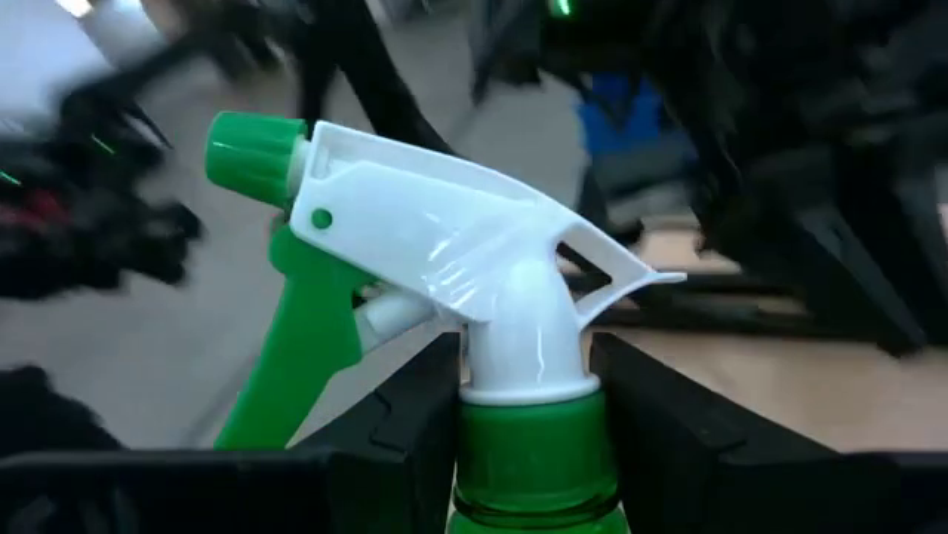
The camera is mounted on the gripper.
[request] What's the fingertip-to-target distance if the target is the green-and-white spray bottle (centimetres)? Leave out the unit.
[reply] 4.1
